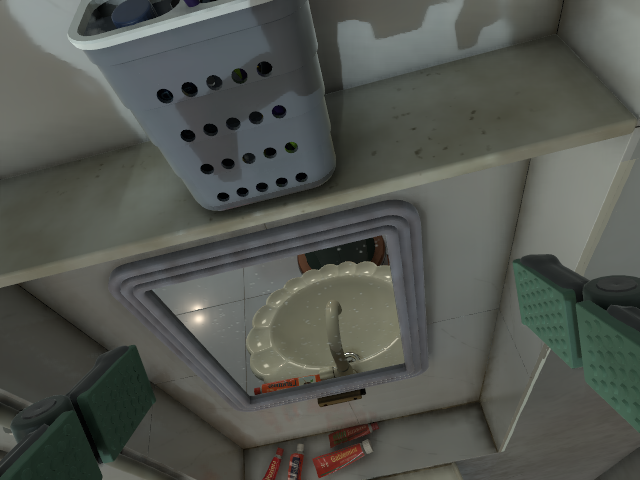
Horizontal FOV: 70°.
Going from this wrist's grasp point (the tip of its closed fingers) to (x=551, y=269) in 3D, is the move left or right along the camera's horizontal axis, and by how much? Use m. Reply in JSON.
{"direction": "right", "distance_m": 0.069}

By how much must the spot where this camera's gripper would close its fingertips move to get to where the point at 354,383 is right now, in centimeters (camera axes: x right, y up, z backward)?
(5.7, -21.3, -61.9)

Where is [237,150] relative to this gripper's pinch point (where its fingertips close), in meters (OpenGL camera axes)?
(-0.050, 0.086, -0.100)

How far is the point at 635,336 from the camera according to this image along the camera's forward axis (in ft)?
0.33

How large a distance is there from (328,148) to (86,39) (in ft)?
0.46

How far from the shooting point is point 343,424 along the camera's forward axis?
1.04 meters

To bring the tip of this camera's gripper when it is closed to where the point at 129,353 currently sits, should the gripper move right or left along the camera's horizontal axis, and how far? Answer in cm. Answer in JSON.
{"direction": "left", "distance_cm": 7.0}

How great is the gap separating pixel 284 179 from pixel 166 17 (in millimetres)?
132

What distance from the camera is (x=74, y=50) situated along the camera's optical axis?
316 mm

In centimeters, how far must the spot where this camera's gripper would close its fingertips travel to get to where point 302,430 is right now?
95.0

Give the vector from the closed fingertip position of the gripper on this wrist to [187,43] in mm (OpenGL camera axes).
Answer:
(-63, 124, -44)

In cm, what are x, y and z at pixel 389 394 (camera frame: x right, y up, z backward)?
(14.1, -31.3, -92.7)

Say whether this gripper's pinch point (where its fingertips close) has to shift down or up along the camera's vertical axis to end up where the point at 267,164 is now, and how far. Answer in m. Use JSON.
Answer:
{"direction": "up", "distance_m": 0.080}

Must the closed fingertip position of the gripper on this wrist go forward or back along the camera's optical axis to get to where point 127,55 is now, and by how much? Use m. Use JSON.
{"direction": "forward", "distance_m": 0.044}

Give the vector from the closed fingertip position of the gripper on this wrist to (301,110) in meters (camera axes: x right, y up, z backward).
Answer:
(-0.012, 0.105, -0.084)

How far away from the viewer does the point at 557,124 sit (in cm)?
29.6

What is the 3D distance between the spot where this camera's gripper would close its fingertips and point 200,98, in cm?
14.2

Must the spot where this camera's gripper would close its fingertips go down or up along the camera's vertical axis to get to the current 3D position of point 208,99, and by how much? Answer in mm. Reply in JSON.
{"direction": "up", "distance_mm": 107}

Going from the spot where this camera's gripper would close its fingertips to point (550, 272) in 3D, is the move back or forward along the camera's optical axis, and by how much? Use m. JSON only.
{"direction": "back", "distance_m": 0.028}

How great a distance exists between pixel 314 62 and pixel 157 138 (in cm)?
9.6
